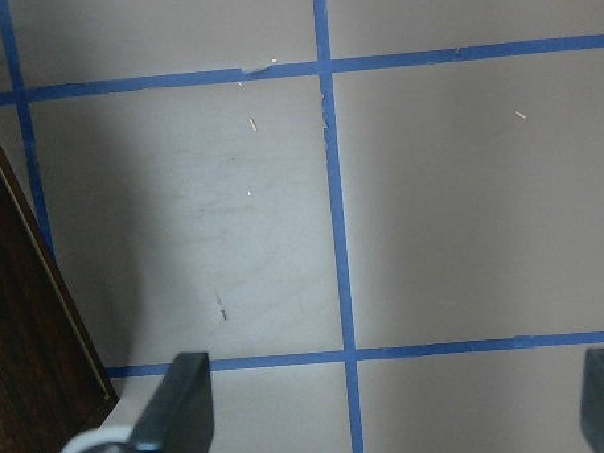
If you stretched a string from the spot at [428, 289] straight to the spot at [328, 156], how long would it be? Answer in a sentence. The 3D distance between the spot at [428, 289] and the spot at [328, 156] comes to 134 mm.
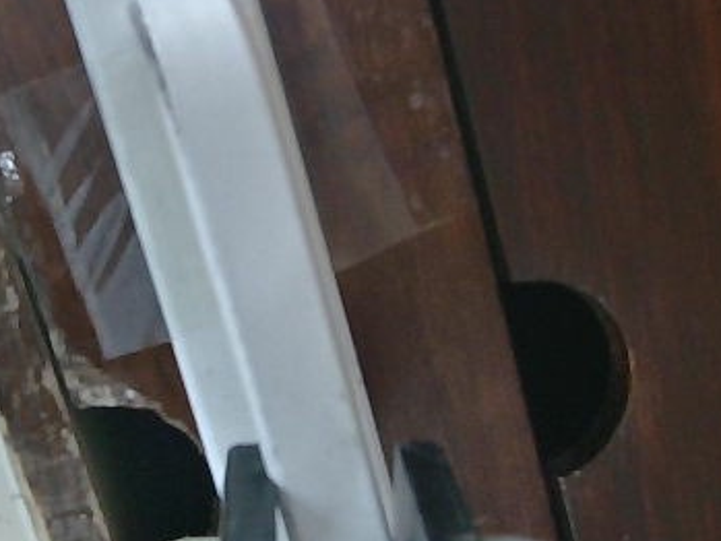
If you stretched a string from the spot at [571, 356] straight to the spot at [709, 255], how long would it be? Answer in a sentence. The 3D distance between the spot at [571, 356] and the spot at [709, 255] comes to 32 mm.
